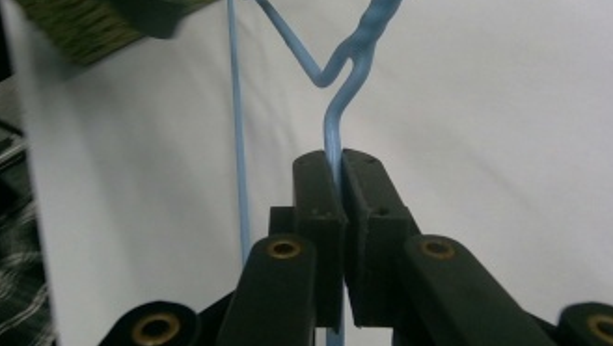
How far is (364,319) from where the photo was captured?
0.259 feet

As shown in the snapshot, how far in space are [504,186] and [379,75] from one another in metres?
0.101

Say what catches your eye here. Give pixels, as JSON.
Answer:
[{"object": "blue wire hanger", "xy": [330, 134]}]

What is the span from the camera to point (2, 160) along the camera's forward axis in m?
1.098

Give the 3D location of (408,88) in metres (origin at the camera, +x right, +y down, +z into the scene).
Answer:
(0.063, -0.052, 0.250)

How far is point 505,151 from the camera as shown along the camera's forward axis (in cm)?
22.0

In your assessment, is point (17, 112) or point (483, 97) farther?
point (17, 112)

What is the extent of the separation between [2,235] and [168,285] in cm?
23.2

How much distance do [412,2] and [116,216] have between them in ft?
0.799

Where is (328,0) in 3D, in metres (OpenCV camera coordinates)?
(0.016, -0.127, 0.297)

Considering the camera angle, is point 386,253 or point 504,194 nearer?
point 386,253

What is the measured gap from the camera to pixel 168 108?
28.1 centimetres

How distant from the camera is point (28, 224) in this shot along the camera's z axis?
344 millimetres

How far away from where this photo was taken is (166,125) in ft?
0.899

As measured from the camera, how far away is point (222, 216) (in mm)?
235

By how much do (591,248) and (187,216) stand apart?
209 mm

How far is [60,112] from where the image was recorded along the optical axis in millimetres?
299
